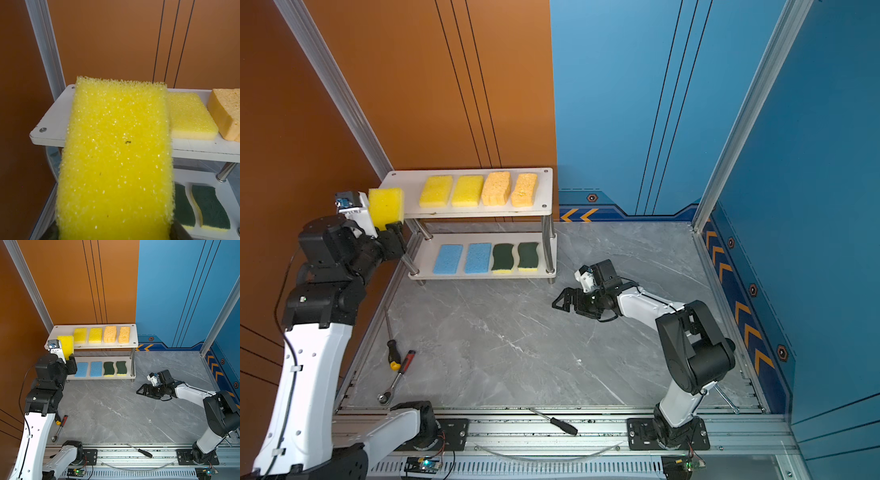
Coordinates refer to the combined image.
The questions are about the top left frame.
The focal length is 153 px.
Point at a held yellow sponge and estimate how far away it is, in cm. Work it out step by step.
Position in the image: (115, 165)
Edges: (60, 174), (172, 174)
Size in the image = 172 − 60 = 112 px
Actual size ≈ 6.6 cm
Depth = focal length × actual size ÷ size in the image = 153 × 6.6 ÷ 112 = 9.0 cm
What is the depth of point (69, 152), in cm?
9.0
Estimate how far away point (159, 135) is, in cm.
9.7
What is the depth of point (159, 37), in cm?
43.9
